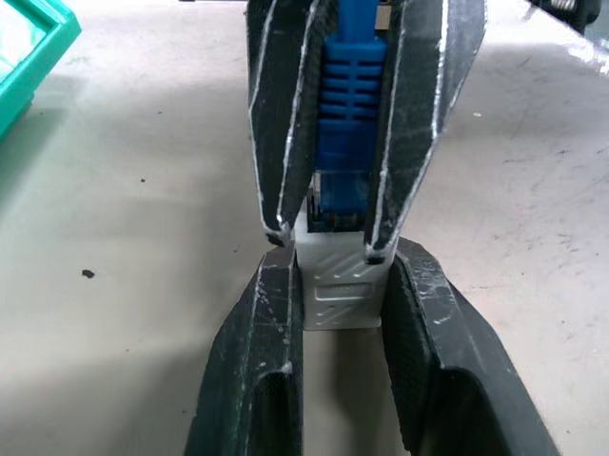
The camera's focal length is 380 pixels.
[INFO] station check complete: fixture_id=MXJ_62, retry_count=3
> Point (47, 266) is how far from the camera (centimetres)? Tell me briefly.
Approximately 10.5cm.
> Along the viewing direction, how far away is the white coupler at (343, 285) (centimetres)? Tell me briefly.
Maybe 8.2cm.
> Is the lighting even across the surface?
No, some parts of the surface are bright while others are in soft shadow.
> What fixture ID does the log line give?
The fixture ID in the log line is MXJ_62.
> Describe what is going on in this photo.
Two pairs of dark, scuffed gripper fingers meet around a blue connector-like piece and a white or clear piece, one pair from above and one from below. They are over a pale surface with scattered dark specks and scratches, and part of a green object shows at the upper left.
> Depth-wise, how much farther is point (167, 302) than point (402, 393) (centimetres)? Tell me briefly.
Roughly 2.9cm farther from the camera.
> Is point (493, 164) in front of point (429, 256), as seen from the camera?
No.
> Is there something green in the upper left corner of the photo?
Yes, part of a green object shows in the upper left corner.
